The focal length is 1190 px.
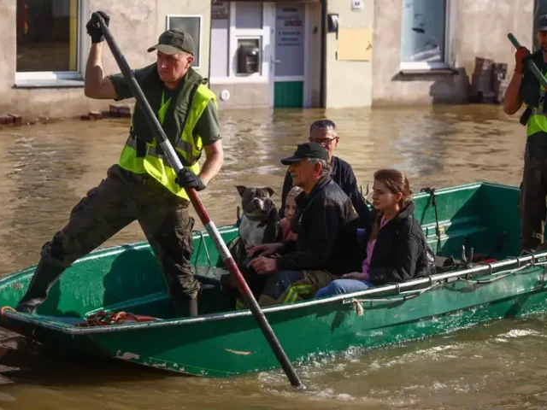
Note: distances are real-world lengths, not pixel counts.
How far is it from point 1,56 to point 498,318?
11468mm

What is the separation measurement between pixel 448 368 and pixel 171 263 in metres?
1.96

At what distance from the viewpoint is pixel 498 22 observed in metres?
23.5

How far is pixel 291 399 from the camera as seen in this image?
713 cm

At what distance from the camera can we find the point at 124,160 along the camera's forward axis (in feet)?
24.1

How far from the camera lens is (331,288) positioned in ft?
25.2

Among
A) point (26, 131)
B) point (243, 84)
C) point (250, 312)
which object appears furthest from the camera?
point (243, 84)

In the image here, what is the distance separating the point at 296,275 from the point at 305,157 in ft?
2.55

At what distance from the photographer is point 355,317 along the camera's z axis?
25.5 ft

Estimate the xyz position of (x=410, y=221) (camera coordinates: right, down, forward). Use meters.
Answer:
(0.88, 0.11, 7.68)

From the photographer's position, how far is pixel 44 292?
743cm

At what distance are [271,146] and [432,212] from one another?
275 inches

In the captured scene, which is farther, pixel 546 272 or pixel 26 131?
pixel 26 131

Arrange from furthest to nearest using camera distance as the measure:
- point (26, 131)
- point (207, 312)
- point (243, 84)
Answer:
point (243, 84)
point (26, 131)
point (207, 312)

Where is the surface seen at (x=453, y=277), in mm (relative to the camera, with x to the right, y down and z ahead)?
(1229, 493, 8158)

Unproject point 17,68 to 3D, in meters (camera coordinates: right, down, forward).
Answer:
(-4.05, -2.16, 18.86)

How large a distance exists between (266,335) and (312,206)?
3.52 ft

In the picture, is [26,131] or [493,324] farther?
[26,131]

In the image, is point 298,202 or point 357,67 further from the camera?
point 357,67

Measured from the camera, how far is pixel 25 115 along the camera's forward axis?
18.6 m

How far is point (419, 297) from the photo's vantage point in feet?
26.3

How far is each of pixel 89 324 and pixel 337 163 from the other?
2570 mm

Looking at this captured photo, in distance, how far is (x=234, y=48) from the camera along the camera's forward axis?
2106 centimetres
